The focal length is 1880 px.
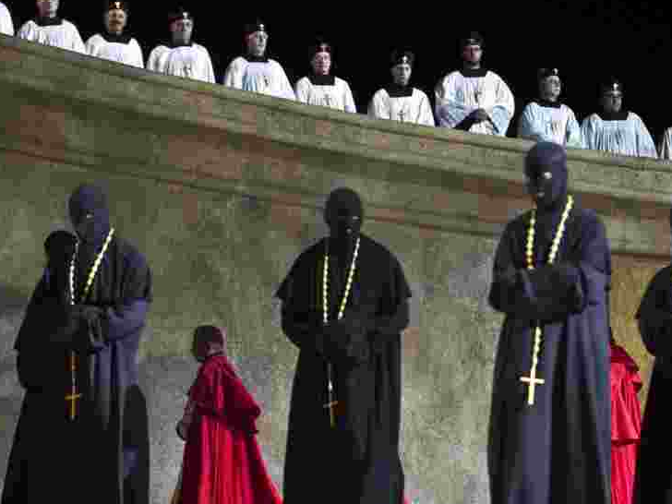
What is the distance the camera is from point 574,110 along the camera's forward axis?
18.8 meters

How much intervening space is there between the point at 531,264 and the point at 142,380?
564 cm

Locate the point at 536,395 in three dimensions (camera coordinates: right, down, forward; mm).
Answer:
(880, 629, 8238)

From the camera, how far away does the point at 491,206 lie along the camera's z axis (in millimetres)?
15019

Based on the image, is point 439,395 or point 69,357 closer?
point 69,357

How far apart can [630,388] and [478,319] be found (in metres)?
2.68

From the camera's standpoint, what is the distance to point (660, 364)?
9.04 m

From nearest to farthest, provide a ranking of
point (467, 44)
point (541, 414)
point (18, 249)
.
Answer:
point (541, 414) < point (18, 249) < point (467, 44)

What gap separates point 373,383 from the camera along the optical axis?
924 cm

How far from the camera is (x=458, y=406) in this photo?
14.5 meters

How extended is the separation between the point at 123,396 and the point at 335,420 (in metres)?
1.06

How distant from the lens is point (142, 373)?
13.6 metres

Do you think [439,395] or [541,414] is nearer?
[541,414]

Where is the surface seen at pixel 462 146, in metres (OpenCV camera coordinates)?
(1.00, -0.84, 14.96)

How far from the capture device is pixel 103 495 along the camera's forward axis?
30.0 ft

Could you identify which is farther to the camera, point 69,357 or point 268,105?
point 268,105

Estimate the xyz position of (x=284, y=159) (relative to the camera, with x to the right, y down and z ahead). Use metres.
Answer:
(-0.39, -0.71, 14.41)

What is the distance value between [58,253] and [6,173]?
3.90 meters

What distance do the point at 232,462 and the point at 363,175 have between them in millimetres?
4140

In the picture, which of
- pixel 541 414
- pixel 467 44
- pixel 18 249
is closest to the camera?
pixel 541 414

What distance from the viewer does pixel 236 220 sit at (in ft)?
46.5

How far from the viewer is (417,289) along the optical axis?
14615 mm

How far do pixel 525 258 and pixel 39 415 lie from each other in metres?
2.56
